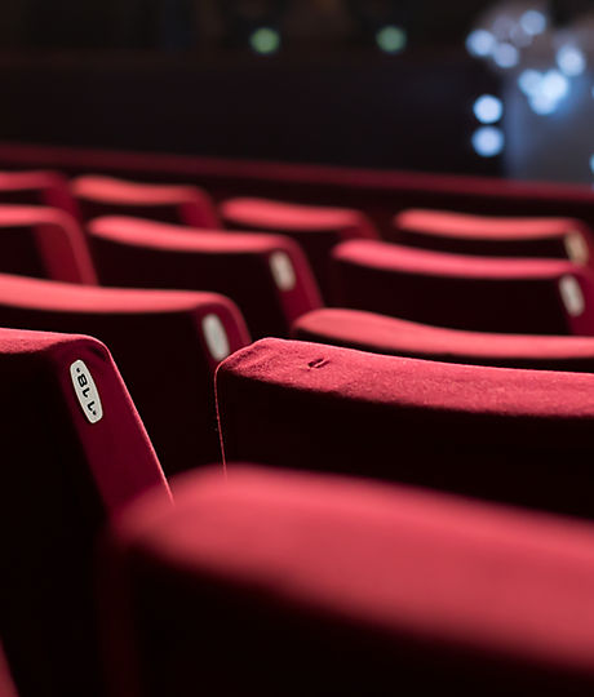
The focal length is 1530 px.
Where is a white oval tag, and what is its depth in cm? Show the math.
Position in the image: (87, 391)
Endpoints: (75, 360), (97, 421)
Span in pixels = sqrt((97 - 75)**2 + (421 - 360)**2) = 65 px
Physical span ~ 5.8 cm
Distance = focal length * physical span / span in pixels = 1530 * 5.8 / 65 = 136.5 cm
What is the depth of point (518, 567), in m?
1.03
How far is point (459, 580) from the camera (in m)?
1.02
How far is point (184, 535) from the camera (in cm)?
104.5
